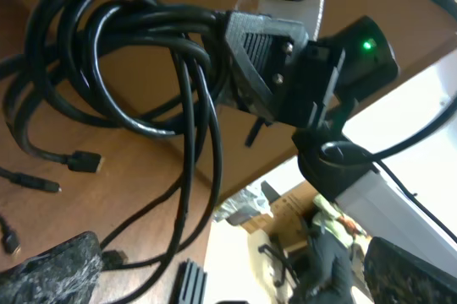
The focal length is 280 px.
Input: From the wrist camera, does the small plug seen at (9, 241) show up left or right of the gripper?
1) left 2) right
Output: 1
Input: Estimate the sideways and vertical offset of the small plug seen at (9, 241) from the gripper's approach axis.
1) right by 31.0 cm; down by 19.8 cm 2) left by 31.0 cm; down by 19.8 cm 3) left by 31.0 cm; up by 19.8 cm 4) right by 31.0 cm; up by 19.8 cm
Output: 2
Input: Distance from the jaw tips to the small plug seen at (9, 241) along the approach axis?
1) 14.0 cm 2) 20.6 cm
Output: 2
